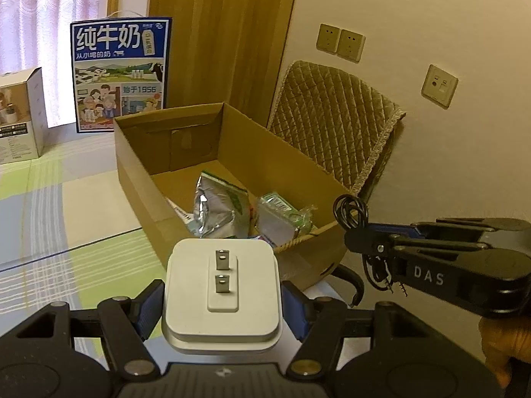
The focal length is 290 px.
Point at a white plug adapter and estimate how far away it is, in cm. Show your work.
Position in the image: (223, 295)
Edge pixels: (164, 296), (280, 296)
Apparent size = 280 − 164 = 116 px
Actual size ≈ 5.5 cm
Distance = focal length × actual size ÷ apparent size = 290 × 5.5 ÷ 116 = 13.8 cm
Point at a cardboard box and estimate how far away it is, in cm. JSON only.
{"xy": [11, 109], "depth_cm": 42.5}
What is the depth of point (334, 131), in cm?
74.8
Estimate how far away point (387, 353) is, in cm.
5.8
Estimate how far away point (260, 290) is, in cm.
13.1
